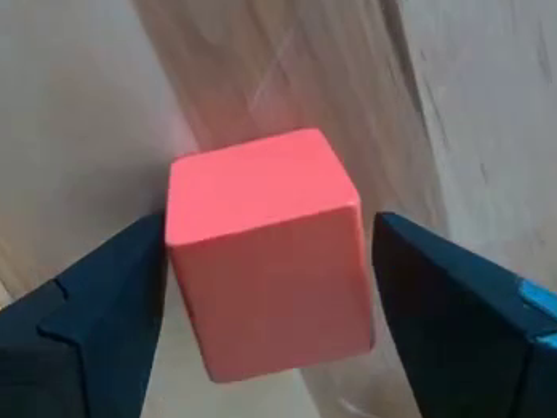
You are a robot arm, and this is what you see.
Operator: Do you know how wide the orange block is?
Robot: approximately 1.1 inches
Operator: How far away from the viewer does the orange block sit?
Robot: approximately 3.1 inches
